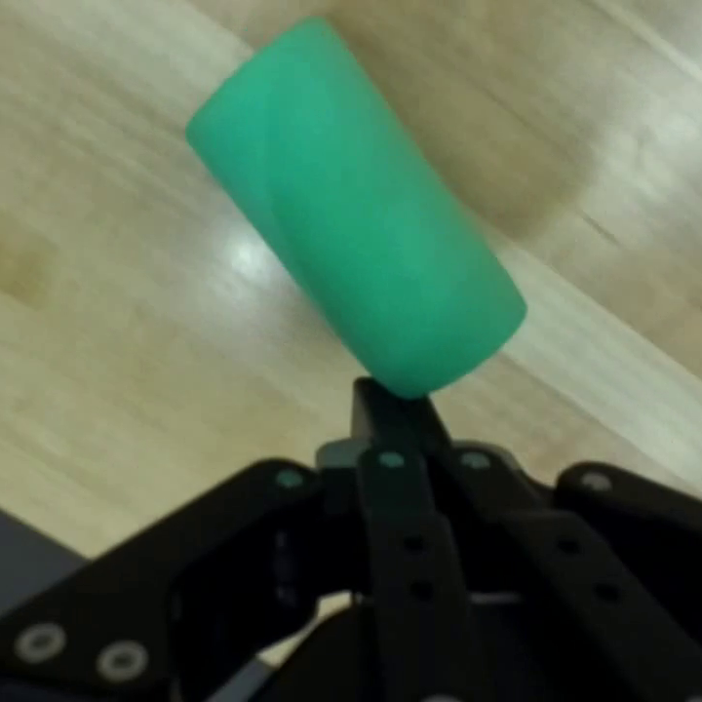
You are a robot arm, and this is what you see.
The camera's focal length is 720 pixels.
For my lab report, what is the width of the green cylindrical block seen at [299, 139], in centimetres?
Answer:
3.6 centimetres.
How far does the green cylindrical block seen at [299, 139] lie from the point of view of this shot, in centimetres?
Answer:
13.9 centimetres.
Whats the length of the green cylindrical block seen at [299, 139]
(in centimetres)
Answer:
7.5 centimetres.
